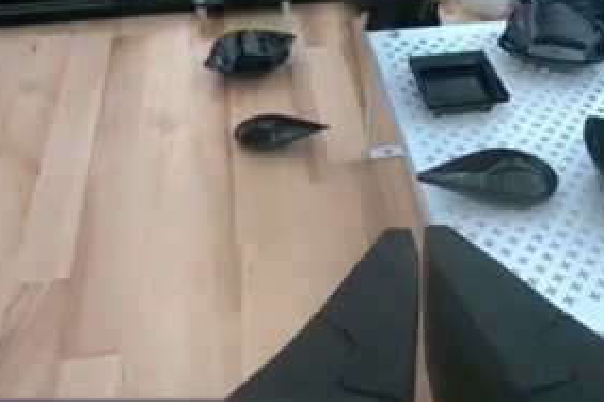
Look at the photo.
Determine the physical width of the small square plate at x=462, y=88.
(1) 6.2 cm
(2) 4.2 cm
(3) 9.1 cm
(1)

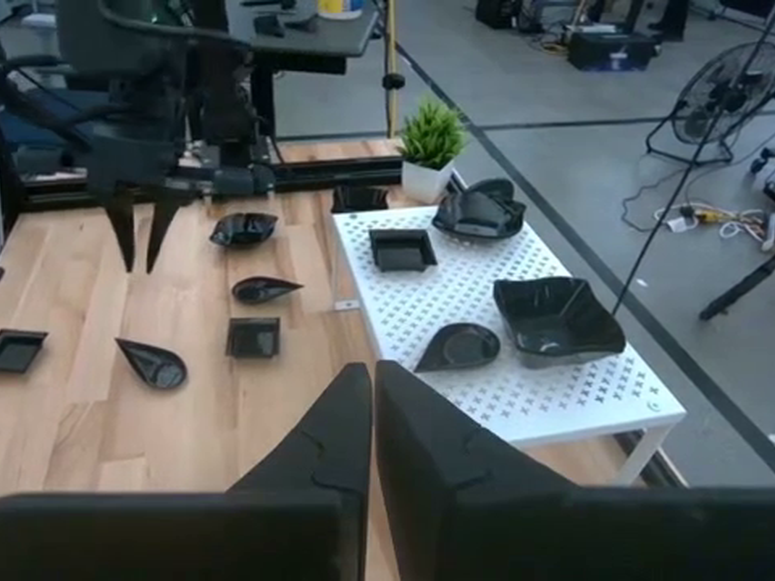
Determine the physical width of the small green potted plant at x=433, y=129.
(1) 17.3 cm
(2) 8.7 cm
(2)

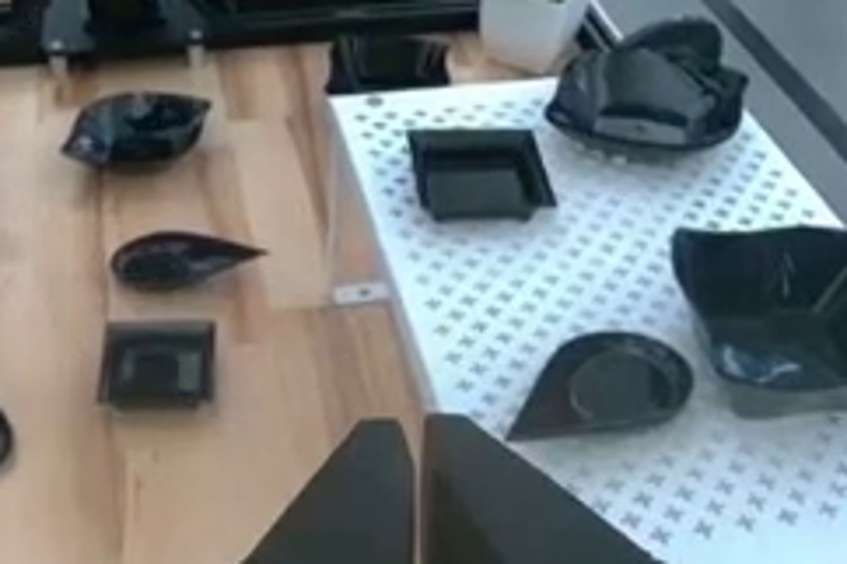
Determine the physical width of the wavy-edged square black dish at x=477, y=162.
(1) 3.4 cm
(2) 21.8 cm
(3) 11.7 cm
(4) 6.3 cm
(4)

